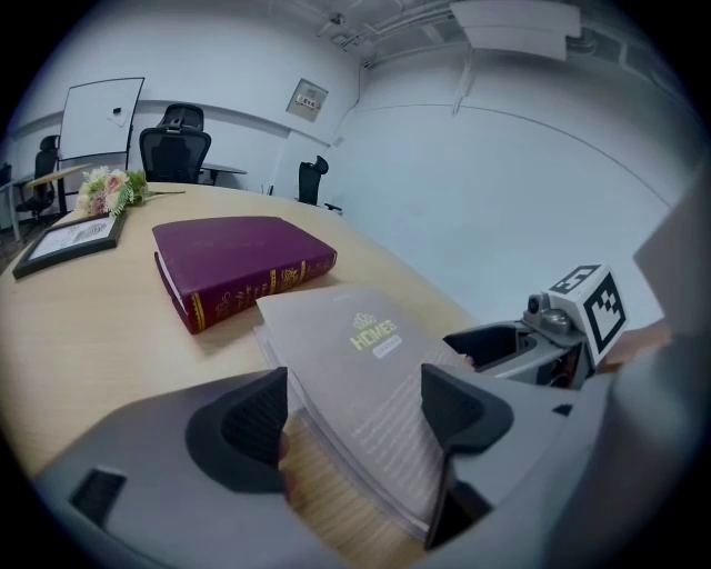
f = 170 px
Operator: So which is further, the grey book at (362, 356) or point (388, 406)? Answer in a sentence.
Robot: The grey book at (362, 356) is deeper.
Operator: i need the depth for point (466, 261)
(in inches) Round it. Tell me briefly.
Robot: About 43 inches from the camera.
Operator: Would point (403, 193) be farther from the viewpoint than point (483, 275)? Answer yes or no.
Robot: yes
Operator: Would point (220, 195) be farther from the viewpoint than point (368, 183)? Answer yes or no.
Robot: no
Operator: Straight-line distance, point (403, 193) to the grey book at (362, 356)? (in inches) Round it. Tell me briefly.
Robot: About 66 inches apart.
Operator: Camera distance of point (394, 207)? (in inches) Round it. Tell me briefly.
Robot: Maybe 60 inches.
